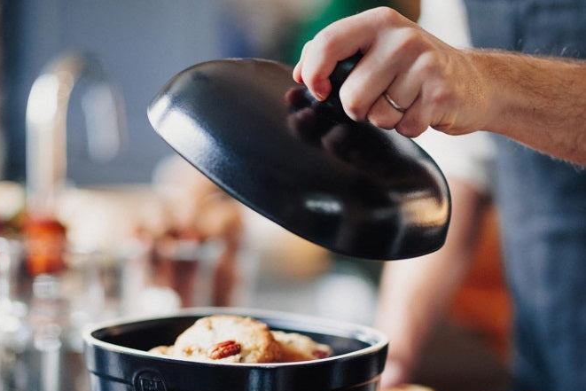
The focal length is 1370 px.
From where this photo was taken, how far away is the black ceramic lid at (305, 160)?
93.5 centimeters
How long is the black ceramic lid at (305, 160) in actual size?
21.9 centimeters
